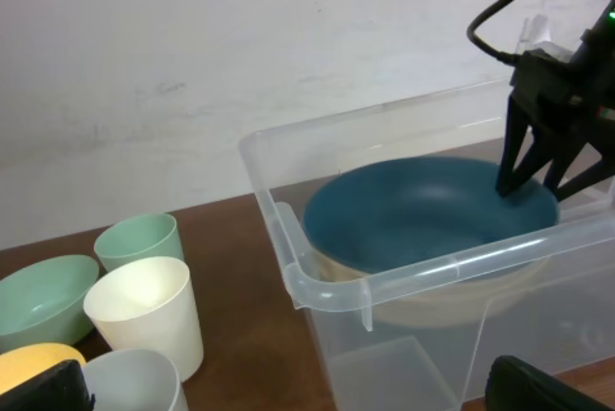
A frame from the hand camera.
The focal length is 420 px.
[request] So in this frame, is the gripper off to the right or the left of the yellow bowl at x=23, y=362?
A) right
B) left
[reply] A
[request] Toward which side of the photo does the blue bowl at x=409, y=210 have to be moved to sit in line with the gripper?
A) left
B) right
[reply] A
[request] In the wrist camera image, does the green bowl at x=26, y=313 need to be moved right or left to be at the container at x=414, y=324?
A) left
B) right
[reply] B
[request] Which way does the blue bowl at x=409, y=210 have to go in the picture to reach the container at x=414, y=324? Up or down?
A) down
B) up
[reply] A
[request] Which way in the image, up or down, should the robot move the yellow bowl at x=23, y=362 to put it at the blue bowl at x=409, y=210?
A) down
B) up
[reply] B
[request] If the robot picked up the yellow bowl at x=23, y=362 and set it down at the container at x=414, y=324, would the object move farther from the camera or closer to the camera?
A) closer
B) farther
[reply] A
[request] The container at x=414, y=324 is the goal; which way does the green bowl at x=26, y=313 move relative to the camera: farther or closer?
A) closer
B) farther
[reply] A
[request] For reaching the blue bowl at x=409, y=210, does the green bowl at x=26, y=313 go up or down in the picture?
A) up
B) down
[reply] A
